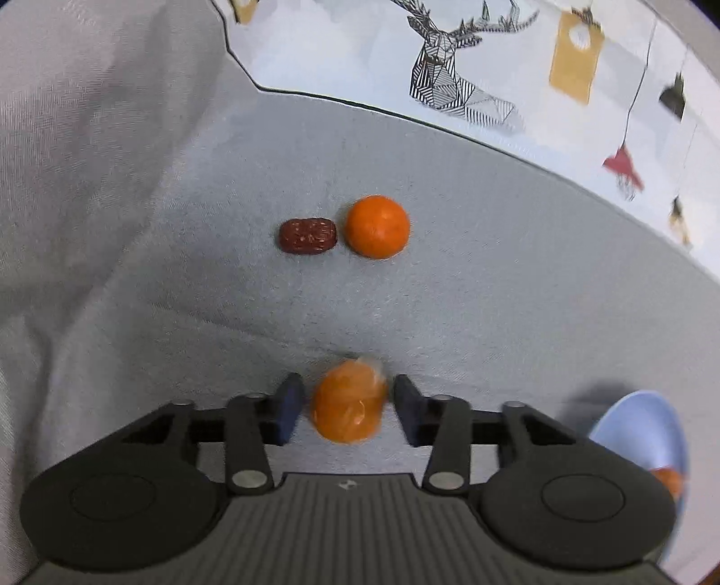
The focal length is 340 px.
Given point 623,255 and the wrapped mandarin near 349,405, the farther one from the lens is point 623,255.
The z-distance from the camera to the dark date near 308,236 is 185 mm.
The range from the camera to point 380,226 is 182 mm.
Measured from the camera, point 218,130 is 219 mm away.
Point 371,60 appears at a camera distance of 270 mm.
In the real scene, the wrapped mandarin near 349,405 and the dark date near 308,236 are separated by 97 mm, point to point.
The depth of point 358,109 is 253 mm.
